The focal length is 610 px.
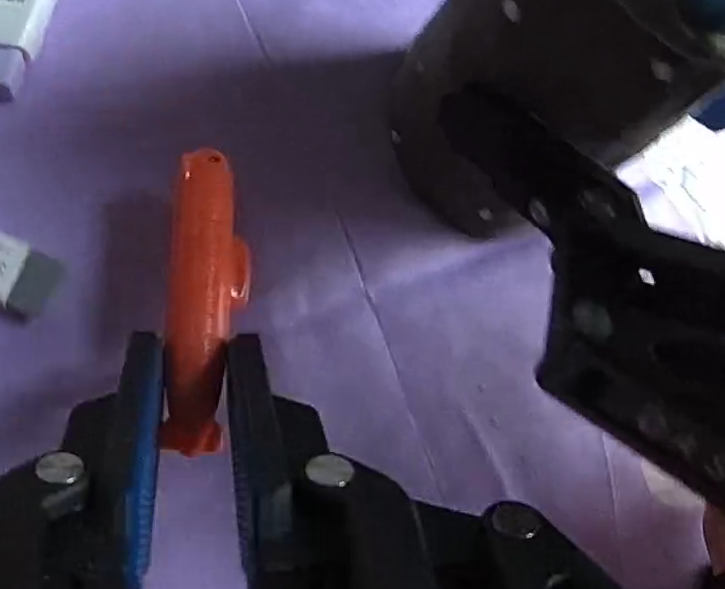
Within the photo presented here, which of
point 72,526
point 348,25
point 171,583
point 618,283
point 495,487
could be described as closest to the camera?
point 72,526

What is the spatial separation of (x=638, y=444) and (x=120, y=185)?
13.6 centimetres

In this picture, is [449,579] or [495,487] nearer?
[449,579]

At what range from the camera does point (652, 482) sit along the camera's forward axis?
0.600ft

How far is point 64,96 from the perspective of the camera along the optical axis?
0.485ft

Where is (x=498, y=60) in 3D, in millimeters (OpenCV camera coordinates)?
(32, -49, 125)

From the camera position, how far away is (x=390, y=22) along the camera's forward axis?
195 millimetres

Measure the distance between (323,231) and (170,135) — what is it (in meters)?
0.050

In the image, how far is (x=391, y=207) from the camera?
17.3 centimetres

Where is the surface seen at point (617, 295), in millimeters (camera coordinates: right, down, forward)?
(44, 2, 98)

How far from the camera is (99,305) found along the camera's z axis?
138 millimetres

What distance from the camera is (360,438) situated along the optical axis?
0.503 ft

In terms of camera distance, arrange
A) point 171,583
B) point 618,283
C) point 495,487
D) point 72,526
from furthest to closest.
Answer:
point 495,487
point 171,583
point 618,283
point 72,526

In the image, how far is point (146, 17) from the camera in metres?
0.163

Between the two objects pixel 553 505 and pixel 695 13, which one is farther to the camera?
pixel 553 505

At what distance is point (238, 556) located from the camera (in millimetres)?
135

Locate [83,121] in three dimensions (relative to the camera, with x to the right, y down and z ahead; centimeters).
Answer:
(-7.5, -4.7, 14.8)

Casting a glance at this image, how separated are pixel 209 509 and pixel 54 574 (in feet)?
0.249

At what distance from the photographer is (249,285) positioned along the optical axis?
15.3 centimetres

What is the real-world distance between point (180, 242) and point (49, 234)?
0.041 metres

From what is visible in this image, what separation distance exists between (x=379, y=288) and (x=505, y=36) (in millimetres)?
74

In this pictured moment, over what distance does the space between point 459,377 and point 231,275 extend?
7.2 cm

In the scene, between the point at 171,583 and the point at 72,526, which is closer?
the point at 72,526
